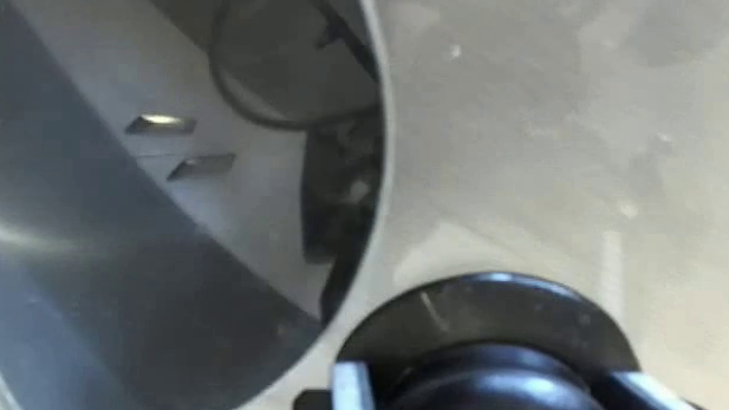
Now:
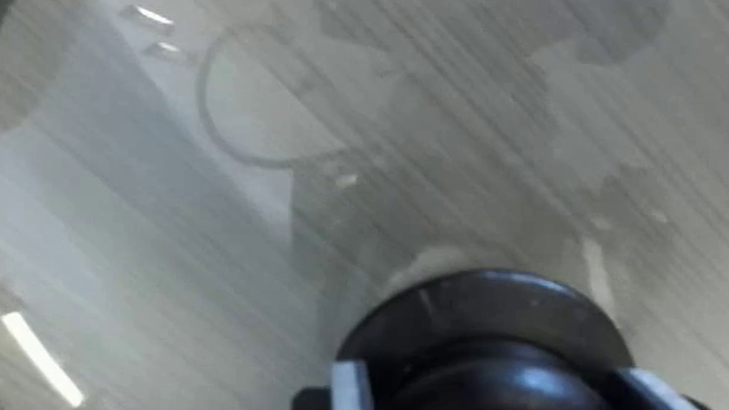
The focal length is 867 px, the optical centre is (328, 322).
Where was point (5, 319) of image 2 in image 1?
hidden
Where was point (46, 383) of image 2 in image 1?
hidden
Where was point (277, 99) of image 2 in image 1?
[697, 145]
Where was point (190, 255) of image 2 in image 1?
[635, 232]
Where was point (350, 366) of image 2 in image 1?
on the gripper
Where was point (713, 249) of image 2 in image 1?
out of view
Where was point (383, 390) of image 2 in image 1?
on the gripper
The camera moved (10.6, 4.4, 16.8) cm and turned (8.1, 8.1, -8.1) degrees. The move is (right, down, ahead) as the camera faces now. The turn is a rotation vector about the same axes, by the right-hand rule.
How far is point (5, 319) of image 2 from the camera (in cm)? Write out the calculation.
Same point in image 1: hidden, so can't triangulate
Depth ≈ 21.2 cm
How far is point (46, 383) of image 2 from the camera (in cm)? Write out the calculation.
Same point in image 1: hidden, so can't triangulate
Depth ≈ 22.1 cm
